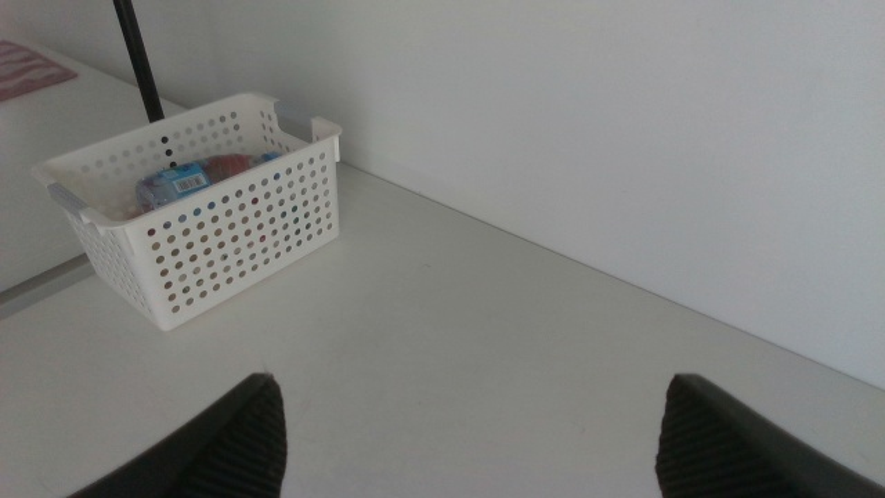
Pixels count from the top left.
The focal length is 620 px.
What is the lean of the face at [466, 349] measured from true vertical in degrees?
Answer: Around 90°.
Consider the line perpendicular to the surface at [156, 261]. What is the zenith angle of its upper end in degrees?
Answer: Around 85°.
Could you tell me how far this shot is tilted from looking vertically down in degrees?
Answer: Around 55°.
